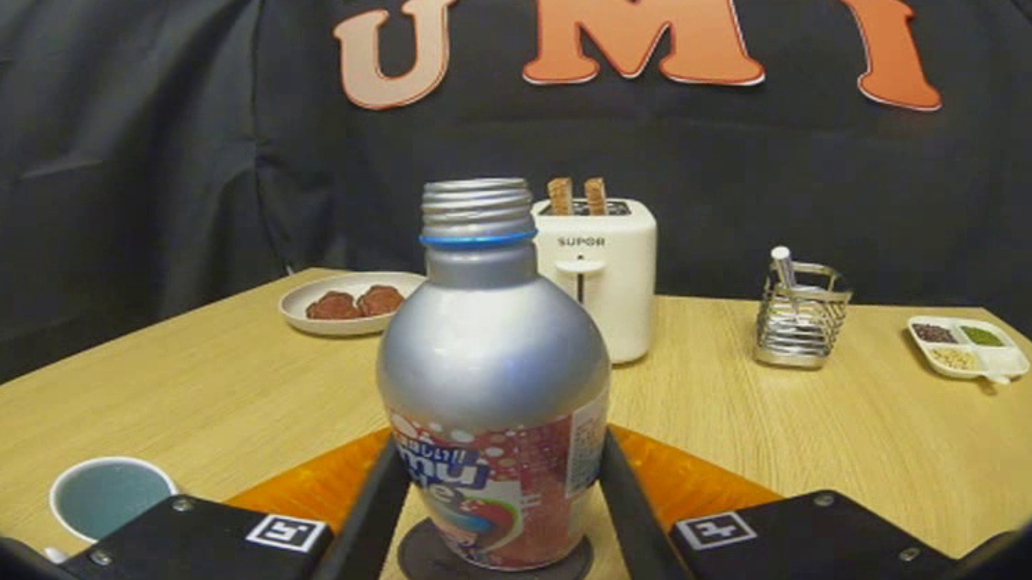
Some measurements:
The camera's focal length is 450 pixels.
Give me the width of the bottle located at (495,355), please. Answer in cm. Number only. 6.1
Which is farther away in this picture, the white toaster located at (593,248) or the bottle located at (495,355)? white toaster
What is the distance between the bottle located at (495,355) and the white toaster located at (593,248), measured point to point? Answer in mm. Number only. 298
